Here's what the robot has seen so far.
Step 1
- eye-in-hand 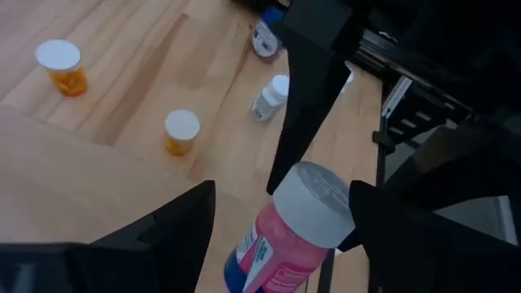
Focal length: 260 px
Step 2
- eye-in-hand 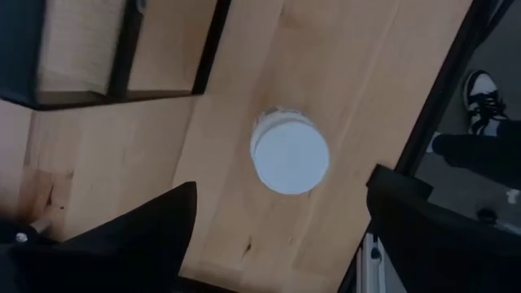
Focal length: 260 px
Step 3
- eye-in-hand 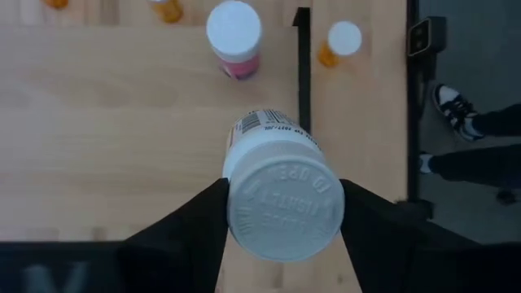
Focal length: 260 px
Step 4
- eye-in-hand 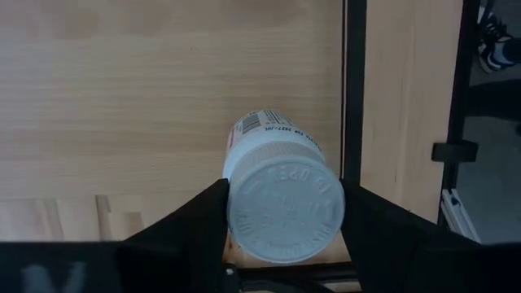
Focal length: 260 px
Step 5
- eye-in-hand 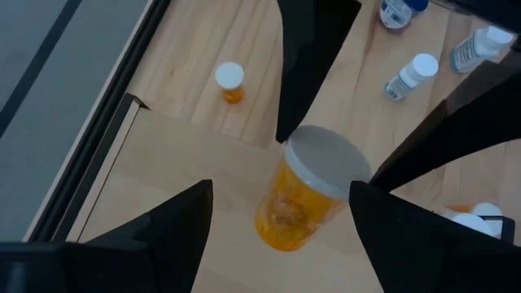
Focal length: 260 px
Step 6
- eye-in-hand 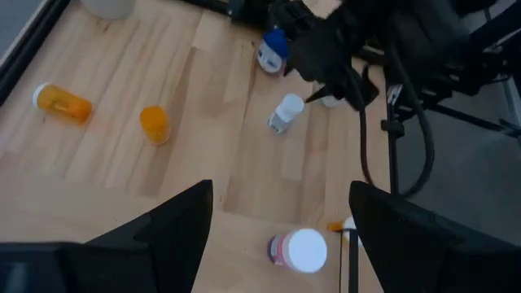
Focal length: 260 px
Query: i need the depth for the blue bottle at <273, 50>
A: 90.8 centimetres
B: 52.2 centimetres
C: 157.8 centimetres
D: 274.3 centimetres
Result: B: 52.2 centimetres
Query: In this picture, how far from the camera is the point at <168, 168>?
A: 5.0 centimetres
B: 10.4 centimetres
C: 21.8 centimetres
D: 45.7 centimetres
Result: D: 45.7 centimetres
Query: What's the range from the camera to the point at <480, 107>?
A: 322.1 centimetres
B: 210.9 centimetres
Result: B: 210.9 centimetres
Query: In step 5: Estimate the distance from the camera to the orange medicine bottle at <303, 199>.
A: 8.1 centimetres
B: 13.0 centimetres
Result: B: 13.0 centimetres
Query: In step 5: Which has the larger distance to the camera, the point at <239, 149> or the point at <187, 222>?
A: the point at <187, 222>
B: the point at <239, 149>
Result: B: the point at <239, 149>
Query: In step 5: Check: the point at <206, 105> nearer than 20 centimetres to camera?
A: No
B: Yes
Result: A: No
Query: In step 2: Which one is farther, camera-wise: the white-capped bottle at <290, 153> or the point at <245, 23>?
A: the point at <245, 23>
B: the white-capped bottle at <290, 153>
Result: A: the point at <245, 23>
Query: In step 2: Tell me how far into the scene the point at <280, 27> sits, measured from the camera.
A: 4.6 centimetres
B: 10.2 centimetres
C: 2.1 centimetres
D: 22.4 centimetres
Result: D: 22.4 centimetres
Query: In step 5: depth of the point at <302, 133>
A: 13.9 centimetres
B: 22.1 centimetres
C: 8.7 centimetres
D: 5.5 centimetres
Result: A: 13.9 centimetres
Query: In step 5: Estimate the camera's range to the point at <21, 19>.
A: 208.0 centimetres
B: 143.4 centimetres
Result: B: 143.4 centimetres
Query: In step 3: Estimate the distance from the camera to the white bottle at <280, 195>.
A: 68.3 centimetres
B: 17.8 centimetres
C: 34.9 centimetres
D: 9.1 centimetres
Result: D: 9.1 centimetres
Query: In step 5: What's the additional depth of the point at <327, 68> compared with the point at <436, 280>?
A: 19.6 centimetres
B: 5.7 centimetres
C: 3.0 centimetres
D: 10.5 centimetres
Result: B: 5.7 centimetres
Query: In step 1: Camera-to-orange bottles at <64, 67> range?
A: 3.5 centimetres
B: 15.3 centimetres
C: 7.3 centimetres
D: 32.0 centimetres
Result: D: 32.0 centimetres
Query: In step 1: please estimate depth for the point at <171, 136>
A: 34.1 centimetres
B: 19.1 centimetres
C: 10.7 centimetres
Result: A: 34.1 centimetres
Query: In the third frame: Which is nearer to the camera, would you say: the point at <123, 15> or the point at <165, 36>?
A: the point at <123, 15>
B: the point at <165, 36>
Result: B: the point at <165, 36>
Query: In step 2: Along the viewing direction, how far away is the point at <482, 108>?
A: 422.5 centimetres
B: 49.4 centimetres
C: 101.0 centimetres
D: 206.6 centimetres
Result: C: 101.0 centimetres
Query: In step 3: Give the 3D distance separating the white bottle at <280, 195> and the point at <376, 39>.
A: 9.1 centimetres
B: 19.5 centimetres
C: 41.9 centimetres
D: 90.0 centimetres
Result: C: 41.9 centimetres
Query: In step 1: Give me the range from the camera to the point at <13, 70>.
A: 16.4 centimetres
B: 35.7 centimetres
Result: B: 35.7 centimetres
